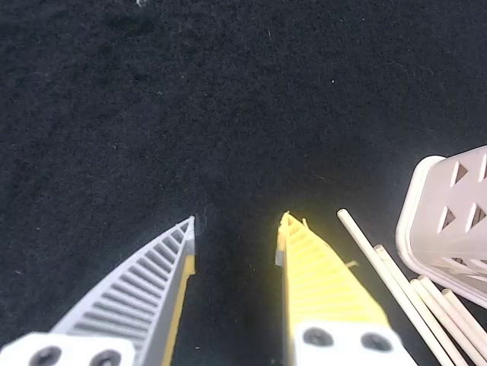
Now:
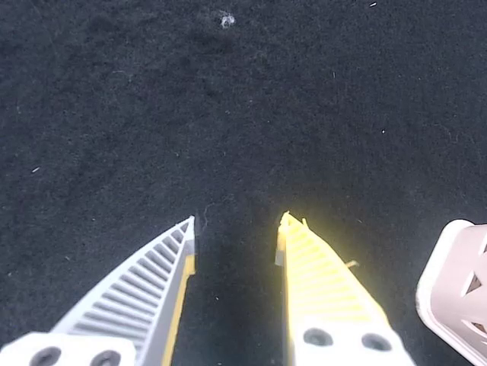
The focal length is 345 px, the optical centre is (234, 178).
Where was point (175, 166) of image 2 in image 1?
[114, 159]
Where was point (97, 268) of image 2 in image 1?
[51, 276]
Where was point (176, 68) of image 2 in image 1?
[96, 58]
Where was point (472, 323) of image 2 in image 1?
[453, 259]
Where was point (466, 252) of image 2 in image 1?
[438, 188]
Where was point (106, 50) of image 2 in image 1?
[18, 55]
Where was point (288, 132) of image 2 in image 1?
[230, 101]
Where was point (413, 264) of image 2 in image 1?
[388, 211]
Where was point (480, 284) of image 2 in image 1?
[454, 217]
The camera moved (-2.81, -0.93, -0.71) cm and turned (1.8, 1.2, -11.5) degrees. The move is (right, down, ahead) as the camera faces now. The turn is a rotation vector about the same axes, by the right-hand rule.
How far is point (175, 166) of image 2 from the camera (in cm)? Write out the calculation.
In image 1: (114, 159)
Lens distortion: small
Corrected for the turn = (114, 159) rotated by (-1.8, -1.2, 11.5) degrees = (111, 145)
Disparity in x = 111 - 175 = -64 px
Pixels from centre = 111 - 234 = -123 px
Depth = (focal length * move right - pixels from centre * move ahead) / disparity = (345 * (-2.81) - (-123) * (-0.71)) / (-64) = (-969.45 - 87.33) / (-64) = -1056.78 / (-64) = 16.5 cm
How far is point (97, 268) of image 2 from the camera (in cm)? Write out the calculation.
In image 1: (51, 276)
Lens distortion: small
Corrected for the turn = (51, 276) rotated by (-1.8, -1.2, 11.5) degrees = (23, 249)
Disparity in x = 23 - 97 = -74 px
Pixels from centre = 23 - 234 = -211 px
Depth = (focal length * move right - pixels from centre * move ahead) / disparity = (345 * (-2.81) - (-211) * (-0.71)) / (-74) = (-969.45 - 149.81) / (-74) = -1119.26 / (-74) = 15.1 cm
